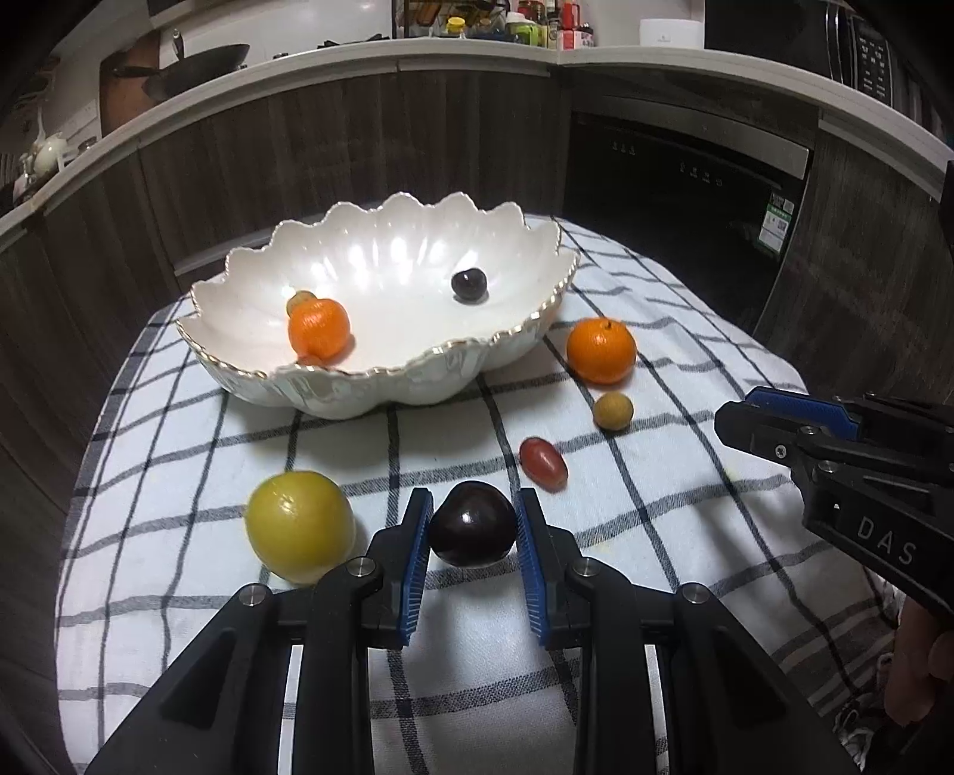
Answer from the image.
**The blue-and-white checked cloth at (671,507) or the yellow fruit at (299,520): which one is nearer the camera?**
The yellow fruit

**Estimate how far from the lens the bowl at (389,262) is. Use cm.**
33.1cm

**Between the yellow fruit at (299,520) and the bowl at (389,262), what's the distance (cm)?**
28.0cm

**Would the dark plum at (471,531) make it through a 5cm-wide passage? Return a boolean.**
True

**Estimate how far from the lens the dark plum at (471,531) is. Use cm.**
10.0cm

